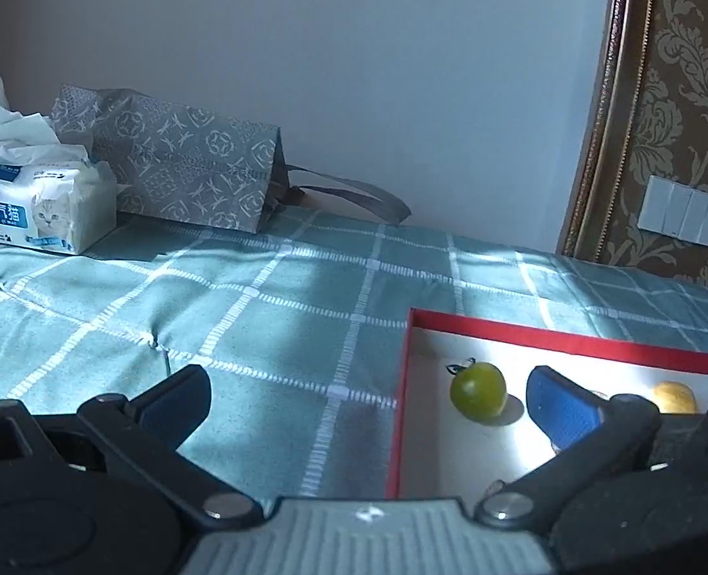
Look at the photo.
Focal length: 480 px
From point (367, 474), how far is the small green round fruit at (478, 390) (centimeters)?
8.4 cm
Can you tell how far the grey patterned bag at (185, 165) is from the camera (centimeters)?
48.1 cm
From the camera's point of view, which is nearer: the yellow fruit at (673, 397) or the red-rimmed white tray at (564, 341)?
the yellow fruit
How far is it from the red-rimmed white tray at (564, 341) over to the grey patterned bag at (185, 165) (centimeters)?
40.8 cm
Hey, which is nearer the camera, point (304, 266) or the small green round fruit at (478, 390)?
the small green round fruit at (478, 390)
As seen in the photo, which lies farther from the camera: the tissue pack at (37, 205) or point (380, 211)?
point (380, 211)
